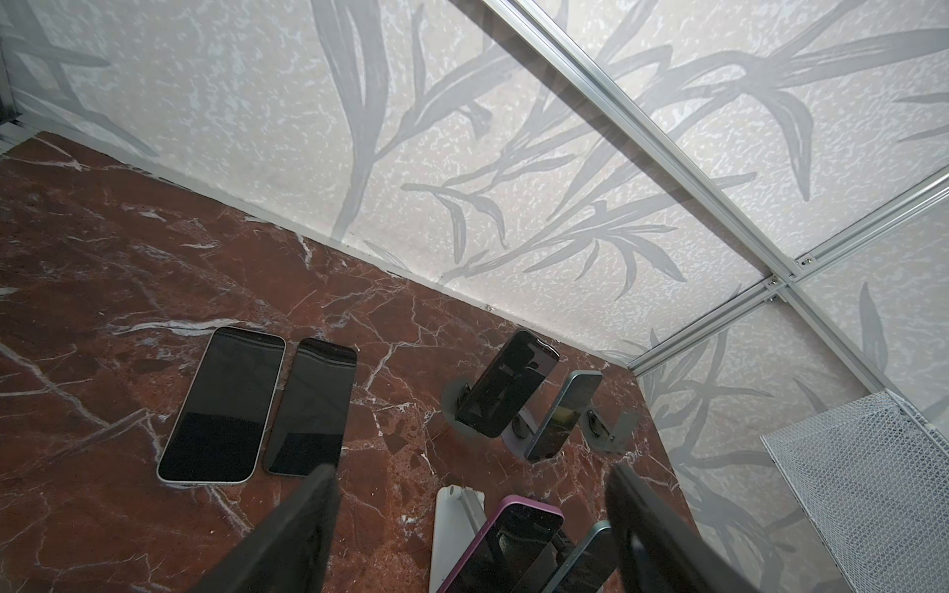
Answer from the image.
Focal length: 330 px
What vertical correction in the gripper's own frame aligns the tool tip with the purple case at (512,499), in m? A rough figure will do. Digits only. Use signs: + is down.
0.19

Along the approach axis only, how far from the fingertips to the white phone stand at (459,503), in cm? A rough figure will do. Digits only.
19

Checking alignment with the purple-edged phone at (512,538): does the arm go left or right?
right

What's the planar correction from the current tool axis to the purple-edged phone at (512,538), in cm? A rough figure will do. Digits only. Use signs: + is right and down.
(4, 23)

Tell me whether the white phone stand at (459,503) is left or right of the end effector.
left

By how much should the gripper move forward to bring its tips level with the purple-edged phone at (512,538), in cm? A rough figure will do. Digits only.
11

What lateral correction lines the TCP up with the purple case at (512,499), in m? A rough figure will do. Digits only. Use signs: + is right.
0.04

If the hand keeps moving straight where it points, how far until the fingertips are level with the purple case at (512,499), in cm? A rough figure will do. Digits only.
12

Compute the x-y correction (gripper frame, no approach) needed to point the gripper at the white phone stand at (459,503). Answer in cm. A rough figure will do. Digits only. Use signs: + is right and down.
(-1, 30)

